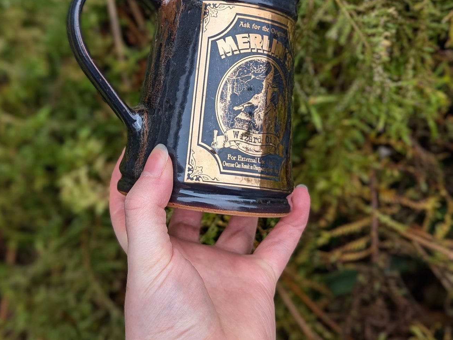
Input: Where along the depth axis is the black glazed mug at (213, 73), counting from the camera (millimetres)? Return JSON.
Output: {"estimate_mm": 367}
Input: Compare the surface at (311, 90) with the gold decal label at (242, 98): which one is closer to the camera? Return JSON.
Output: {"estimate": "gold decal label at (242, 98)"}
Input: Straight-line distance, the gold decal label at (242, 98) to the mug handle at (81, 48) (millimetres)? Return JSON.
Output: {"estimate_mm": 87}
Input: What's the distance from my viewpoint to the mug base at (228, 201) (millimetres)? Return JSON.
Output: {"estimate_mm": 362}
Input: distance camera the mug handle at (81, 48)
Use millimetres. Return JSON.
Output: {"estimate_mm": 371}
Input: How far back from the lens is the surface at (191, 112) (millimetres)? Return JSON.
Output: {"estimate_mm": 367}
